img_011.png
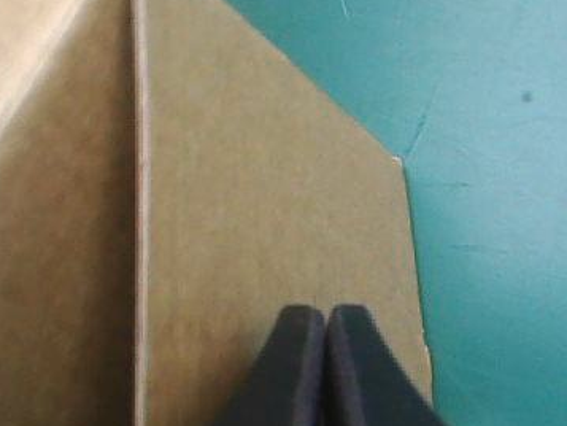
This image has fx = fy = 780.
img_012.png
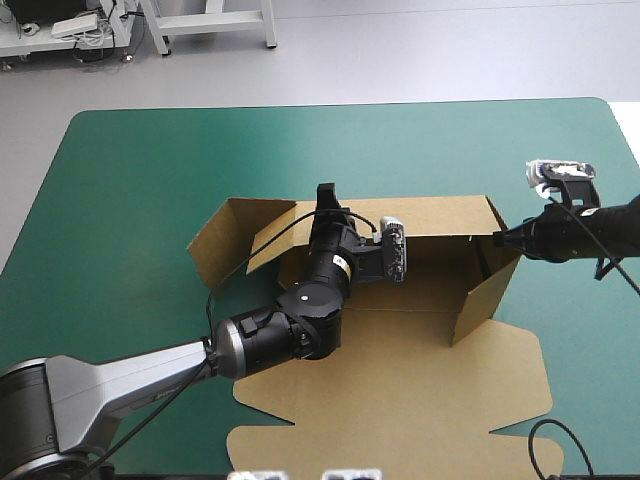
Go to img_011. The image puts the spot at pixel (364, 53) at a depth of 28.3 cm.
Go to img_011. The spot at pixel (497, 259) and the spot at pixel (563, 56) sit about 7.3 cm from each other.
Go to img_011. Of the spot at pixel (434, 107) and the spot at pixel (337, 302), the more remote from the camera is the spot at pixel (434, 107).
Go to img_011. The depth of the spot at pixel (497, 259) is 26.1 cm.
